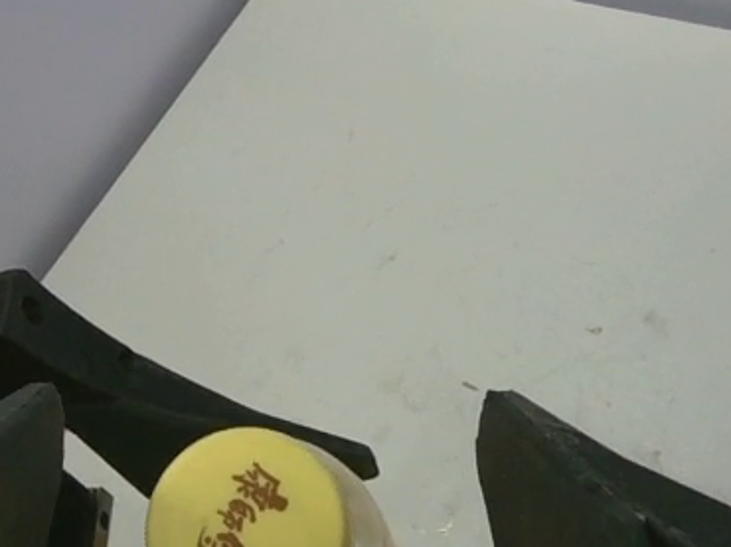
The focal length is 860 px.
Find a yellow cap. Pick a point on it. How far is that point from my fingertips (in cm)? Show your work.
Where the fingertips would meet: at (266, 398), depth: about 14.9 cm
Yellow cap: at (245, 522), depth: about 15.4 cm
Forward = object depth - fingertip depth = 15.4 - 14.9 = 0.5 cm
Right of the fingertips: about -0.4 cm
Down from the fingertips: about 2.3 cm
Total distance = sqrt(forward^2 + right^2 + down^2) = sqrt(0.5^2 + (-0.4)^2 + 2.3^2) = 2.4 cm
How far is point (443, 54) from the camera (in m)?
0.75
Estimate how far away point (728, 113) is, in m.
0.63
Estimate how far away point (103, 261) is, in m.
0.76
